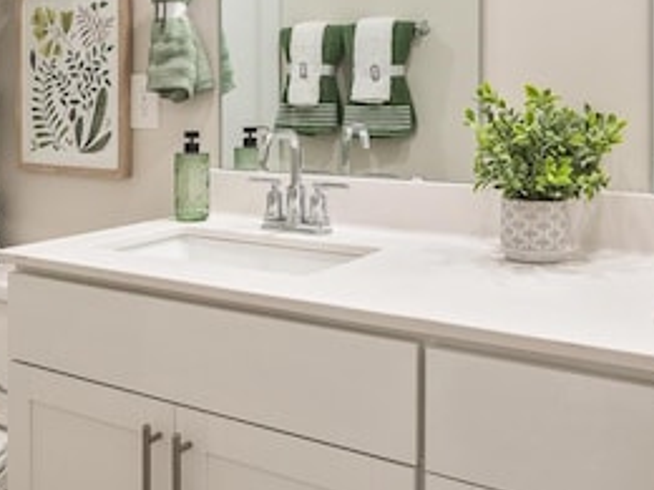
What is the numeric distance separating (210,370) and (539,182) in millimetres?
582

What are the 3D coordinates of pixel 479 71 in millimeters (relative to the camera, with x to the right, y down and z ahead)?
(294, -335, 1474)

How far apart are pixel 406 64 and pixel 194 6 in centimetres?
57

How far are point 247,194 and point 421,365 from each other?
2.86ft

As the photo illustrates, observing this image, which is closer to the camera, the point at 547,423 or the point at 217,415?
the point at 547,423

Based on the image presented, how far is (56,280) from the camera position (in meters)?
1.39

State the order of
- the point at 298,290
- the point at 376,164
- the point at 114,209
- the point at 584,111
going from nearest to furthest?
the point at 298,290 → the point at 584,111 → the point at 376,164 → the point at 114,209

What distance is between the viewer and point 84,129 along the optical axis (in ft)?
6.74

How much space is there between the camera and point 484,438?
99 centimetres

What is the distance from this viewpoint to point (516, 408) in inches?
37.6

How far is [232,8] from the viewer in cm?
176

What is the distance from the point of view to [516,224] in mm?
1279

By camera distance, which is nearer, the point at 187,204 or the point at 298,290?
the point at 298,290

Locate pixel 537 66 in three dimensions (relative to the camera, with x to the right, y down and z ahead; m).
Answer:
(0.39, -0.33, 1.41)

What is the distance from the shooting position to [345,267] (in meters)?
1.27

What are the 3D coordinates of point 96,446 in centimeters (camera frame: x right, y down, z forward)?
(-37, 31, 138)

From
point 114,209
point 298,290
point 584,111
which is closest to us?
point 298,290

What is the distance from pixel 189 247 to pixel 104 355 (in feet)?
1.24

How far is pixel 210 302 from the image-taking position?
3.97 feet

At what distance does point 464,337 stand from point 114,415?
0.64 meters

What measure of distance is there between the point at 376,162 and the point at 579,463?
0.85 metres

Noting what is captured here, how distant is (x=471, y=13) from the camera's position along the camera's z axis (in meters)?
1.46

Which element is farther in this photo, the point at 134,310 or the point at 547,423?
the point at 134,310
